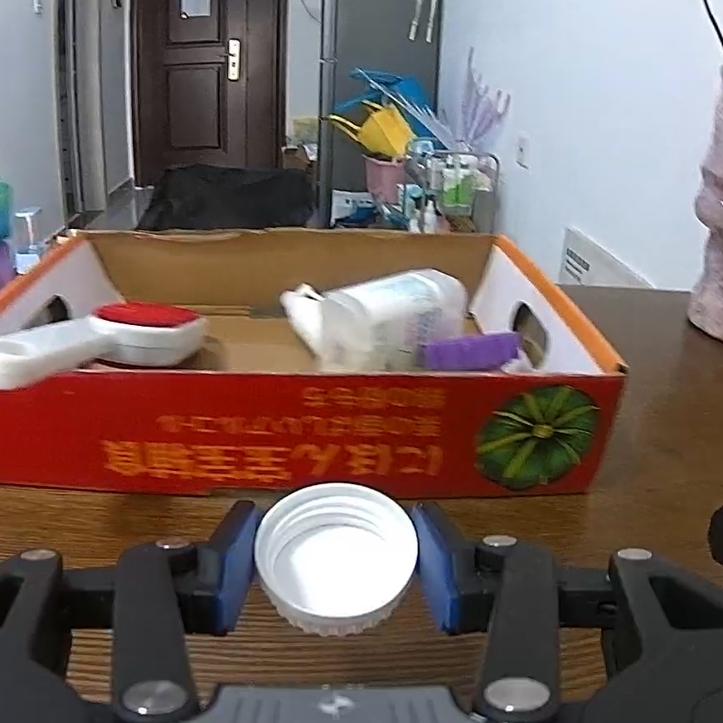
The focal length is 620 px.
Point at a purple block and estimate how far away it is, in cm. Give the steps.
Pixel: (475, 351)
Opposite edges: (420, 356), (521, 350)
Apparent size = √((521 − 420)² + (356 − 350)²) = 101 px
Real size ≈ 5.7 cm
Distance from the camera = focal length × real size ÷ apparent size = 620 × 5.7 ÷ 101 = 35.0 cm
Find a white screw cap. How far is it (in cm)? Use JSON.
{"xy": [336, 560], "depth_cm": 13.7}
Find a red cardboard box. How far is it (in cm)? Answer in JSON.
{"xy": [276, 434], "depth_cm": 26.8}
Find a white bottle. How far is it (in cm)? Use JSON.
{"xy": [392, 317], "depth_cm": 34.7}
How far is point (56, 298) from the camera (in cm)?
38.3
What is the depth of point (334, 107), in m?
2.752
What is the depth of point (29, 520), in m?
0.264
